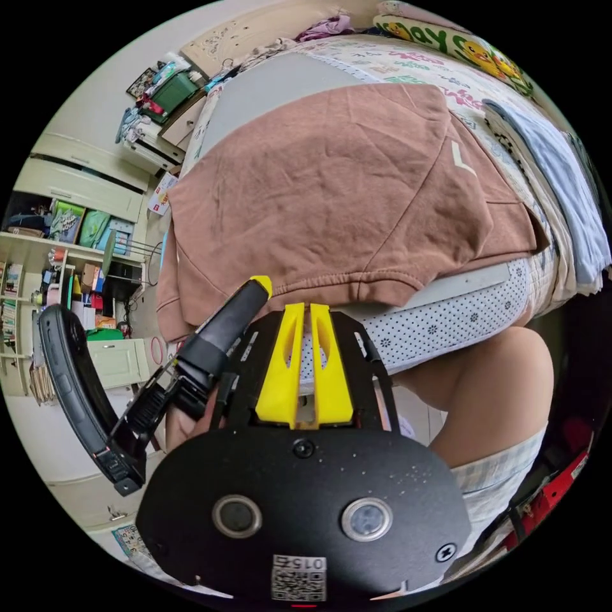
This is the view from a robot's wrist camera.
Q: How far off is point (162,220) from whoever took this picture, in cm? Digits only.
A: 125.5
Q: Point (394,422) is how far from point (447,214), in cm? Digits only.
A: 18.0
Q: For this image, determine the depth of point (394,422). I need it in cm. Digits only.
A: 5.5
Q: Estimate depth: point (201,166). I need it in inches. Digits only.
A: 10.4
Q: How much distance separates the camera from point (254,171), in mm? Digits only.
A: 196
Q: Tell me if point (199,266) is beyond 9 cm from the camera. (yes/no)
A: Yes
